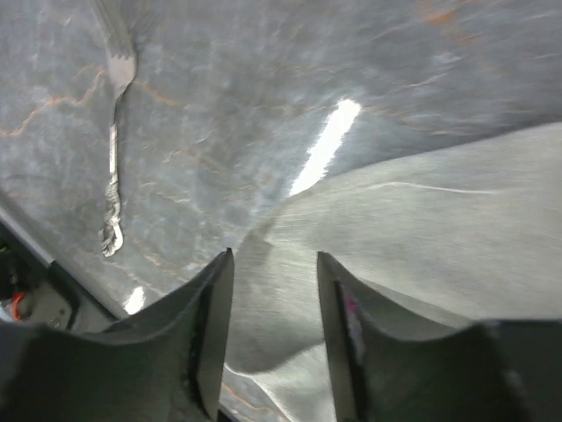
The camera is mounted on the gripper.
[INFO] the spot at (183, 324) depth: 7.7 centimeters
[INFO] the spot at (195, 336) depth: 8.6 centimeters
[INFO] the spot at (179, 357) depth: 7.3 centimeters
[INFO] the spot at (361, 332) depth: 7.8 centimeters
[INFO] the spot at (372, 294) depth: 9.6 centimeters
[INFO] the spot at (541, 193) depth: 16.0 centimeters
